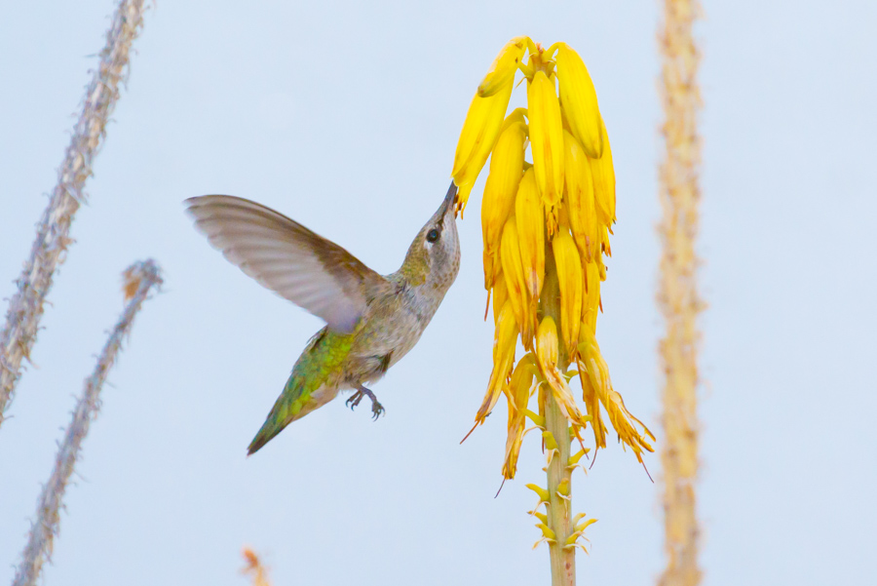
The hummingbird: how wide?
7.9 centimeters or so.

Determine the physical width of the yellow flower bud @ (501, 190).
The yellow flower bud @ (501, 190): about 0.8 centimeters.

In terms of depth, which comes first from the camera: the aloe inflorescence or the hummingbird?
the aloe inflorescence

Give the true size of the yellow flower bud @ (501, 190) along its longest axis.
That's around 4.2 centimeters.

